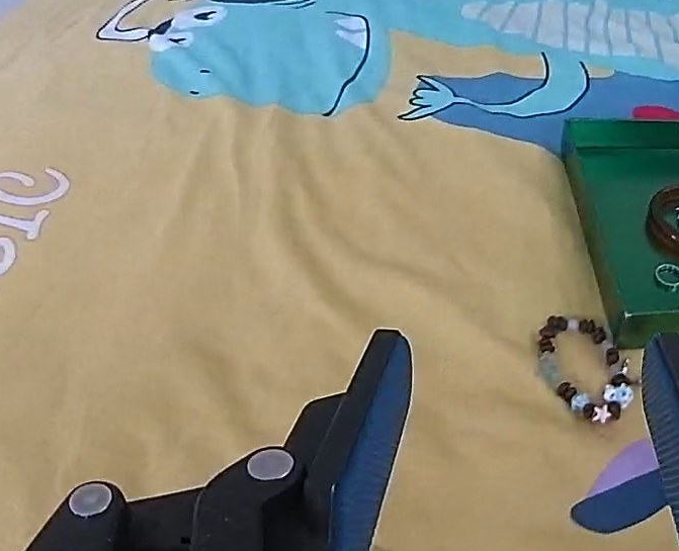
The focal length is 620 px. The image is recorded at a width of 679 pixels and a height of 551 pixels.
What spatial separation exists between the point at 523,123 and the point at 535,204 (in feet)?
0.387

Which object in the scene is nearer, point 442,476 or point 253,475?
point 253,475

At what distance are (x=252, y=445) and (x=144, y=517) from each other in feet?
0.899

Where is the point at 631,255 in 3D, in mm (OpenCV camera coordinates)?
(209, -12, 413)

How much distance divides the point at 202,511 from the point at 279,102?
0.565 meters

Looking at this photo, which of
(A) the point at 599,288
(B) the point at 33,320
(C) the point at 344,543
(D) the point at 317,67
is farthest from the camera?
(D) the point at 317,67

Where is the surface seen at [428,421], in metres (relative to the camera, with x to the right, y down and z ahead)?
(0.048, 0.084, 0.352)

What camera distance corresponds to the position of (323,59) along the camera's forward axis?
0.670 meters

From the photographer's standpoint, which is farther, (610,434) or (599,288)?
(599,288)

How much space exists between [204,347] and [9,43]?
753 mm

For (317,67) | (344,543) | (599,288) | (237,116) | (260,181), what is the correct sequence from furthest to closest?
(317,67) → (237,116) → (260,181) → (599,288) → (344,543)

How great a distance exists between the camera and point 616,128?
0.485 m

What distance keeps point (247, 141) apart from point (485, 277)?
260 millimetres

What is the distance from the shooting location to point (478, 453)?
1.093 feet

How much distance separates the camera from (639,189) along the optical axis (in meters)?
0.461

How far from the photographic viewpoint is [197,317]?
0.423 metres

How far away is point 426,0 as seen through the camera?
2.529ft

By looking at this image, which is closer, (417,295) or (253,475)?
(253,475)

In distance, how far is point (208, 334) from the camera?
412 mm

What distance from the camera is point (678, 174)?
46.8cm

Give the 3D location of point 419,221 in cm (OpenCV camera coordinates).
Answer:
(6.0, -4.0, 46.4)

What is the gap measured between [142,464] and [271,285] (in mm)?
156

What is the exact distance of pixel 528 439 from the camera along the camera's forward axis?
0.334 metres
